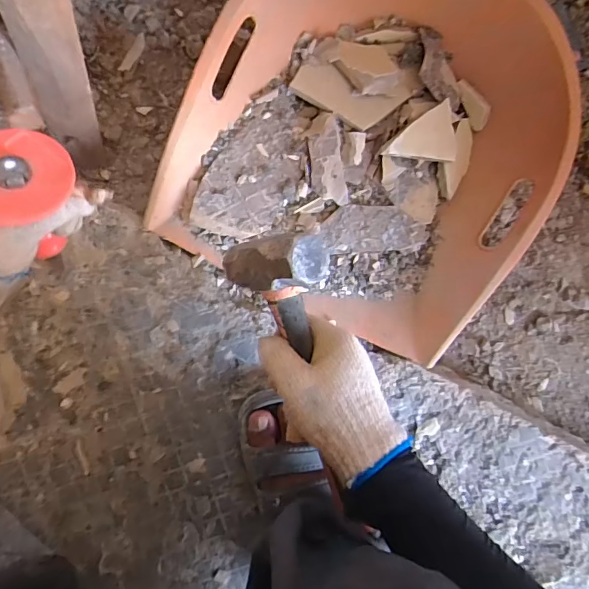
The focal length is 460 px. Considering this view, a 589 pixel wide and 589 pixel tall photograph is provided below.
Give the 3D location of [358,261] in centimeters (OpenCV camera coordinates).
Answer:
(7.6, -4.0, 54.6)

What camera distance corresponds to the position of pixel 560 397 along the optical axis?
2.221 feet

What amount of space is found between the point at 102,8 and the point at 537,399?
2.553 ft

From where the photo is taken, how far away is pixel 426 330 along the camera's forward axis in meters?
0.55

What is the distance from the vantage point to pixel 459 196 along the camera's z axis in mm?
578

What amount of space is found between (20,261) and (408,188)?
42.1 centimetres

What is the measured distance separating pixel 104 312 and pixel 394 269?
33.4cm

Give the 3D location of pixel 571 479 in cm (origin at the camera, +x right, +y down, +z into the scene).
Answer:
(34.3, 22.9, 58.8)

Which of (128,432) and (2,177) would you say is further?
(128,432)

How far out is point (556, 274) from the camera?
2.110 feet

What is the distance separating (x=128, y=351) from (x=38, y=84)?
10.79 inches

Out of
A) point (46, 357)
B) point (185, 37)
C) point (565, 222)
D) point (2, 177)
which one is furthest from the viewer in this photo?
point (565, 222)

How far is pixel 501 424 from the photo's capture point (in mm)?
566

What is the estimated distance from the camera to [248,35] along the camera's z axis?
0.48 m

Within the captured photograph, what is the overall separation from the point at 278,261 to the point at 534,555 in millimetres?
552

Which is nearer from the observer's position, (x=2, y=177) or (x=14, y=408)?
(x=2, y=177)

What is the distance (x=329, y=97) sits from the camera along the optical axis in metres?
0.54

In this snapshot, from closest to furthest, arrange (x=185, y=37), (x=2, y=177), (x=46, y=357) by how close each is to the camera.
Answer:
(x=2, y=177) < (x=46, y=357) < (x=185, y=37)

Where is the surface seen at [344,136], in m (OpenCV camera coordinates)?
(0.060, -0.190, 0.543)

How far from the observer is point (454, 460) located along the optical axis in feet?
1.86

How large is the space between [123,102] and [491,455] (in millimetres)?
633

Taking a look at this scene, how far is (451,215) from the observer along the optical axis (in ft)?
1.88

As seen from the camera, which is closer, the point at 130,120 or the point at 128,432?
the point at 128,432
